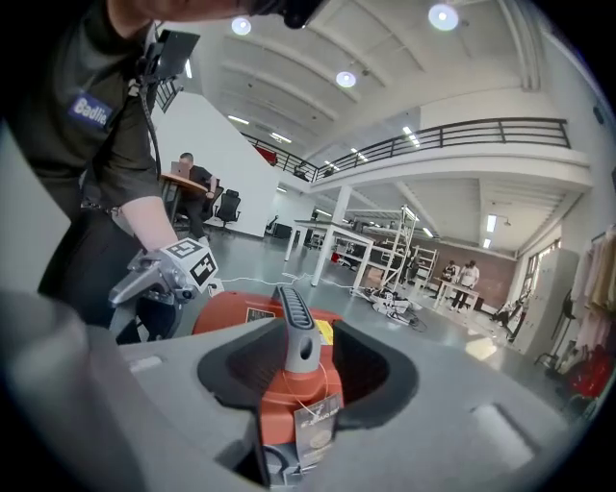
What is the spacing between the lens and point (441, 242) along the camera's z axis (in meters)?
5.37

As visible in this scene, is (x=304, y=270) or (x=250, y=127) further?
(x=250, y=127)

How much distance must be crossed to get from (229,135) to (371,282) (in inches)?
197.06

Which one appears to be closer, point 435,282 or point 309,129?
point 435,282

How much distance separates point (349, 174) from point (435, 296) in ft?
17.68

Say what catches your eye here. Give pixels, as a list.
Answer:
- handle (295, 332)

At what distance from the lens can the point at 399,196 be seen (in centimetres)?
412.3

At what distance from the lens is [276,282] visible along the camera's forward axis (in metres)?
1.40

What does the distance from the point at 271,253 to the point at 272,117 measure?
7.40 metres

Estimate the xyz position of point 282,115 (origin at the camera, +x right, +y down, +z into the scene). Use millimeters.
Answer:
(-1332, -6419, 5635)

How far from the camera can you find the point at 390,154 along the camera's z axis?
3.28 metres

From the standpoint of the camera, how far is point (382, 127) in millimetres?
4400

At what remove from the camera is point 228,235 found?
10.796ft

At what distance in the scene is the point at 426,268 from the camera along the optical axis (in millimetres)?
5757

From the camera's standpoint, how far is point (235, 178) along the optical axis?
136.42 inches

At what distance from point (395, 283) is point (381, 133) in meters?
5.85

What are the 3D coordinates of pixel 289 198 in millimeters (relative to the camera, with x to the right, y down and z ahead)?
(-984, -2328, 6748)

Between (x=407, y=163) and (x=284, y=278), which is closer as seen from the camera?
(x=284, y=278)
